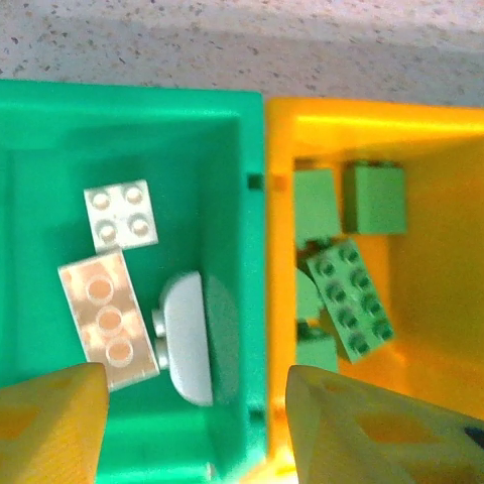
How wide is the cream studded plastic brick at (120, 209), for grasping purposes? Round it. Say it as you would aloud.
three centimetres
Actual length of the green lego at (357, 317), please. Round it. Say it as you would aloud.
six centimetres
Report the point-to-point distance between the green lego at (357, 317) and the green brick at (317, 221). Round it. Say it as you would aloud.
six centimetres
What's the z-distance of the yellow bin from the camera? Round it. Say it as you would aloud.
nineteen centimetres
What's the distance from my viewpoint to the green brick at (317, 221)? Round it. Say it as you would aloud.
twenty-two centimetres
